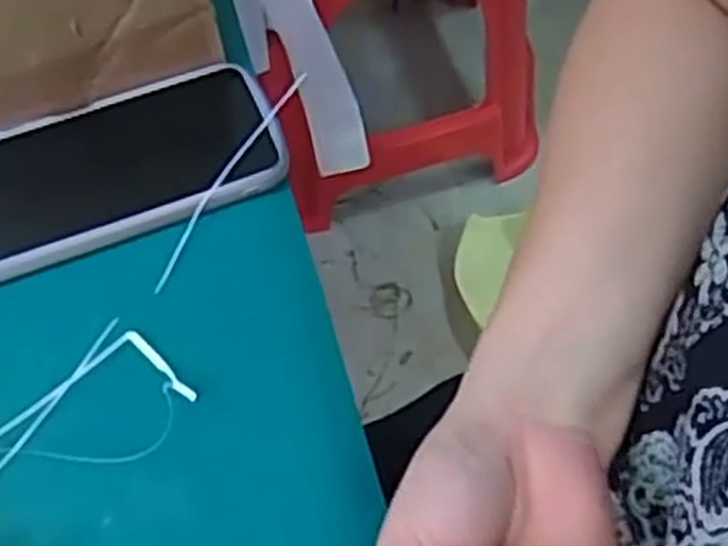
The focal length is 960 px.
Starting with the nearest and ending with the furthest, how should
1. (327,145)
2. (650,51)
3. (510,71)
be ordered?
(650,51) → (327,145) → (510,71)

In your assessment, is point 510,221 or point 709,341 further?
point 510,221

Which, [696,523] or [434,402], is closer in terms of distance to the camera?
[696,523]

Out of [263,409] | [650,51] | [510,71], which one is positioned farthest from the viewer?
[510,71]

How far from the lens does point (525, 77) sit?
1.256 m

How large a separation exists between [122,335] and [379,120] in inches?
46.91

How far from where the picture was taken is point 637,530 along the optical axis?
34.8cm

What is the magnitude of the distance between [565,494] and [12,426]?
0.233 metres

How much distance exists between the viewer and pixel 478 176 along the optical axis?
1.386 meters

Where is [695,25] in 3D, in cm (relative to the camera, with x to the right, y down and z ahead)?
(12.5, -9.3, 36.1)

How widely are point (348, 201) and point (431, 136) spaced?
166mm

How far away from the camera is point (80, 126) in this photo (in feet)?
1.645

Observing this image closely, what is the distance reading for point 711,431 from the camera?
0.275 metres

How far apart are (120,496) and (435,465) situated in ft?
0.500

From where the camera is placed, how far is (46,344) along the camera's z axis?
1.432 ft

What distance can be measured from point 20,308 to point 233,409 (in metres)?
0.114

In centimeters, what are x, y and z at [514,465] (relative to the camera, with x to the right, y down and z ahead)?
(4.9, 6.3, 31.6)

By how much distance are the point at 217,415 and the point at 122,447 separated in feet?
0.137

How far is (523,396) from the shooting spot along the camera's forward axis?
0.326m

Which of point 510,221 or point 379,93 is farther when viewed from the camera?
point 379,93

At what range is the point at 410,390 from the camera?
3.945 ft

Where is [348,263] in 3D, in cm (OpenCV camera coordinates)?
(-2.1, -1.3, 131.2)

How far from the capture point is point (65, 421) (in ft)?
1.358
